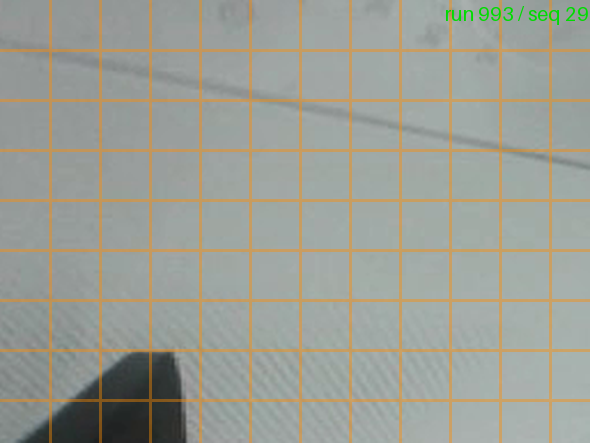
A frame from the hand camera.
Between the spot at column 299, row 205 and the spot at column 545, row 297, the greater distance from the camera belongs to the spot at column 545, row 297.
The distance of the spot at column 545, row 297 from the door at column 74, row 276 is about 83 mm.
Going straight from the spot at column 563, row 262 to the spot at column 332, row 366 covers 47 mm.
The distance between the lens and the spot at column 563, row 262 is 201 mm.
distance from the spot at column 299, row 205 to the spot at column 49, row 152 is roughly 38 mm
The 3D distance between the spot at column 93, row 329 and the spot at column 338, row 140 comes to 55 mm.
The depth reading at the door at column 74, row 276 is 184 mm.
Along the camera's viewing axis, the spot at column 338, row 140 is 169 mm out.
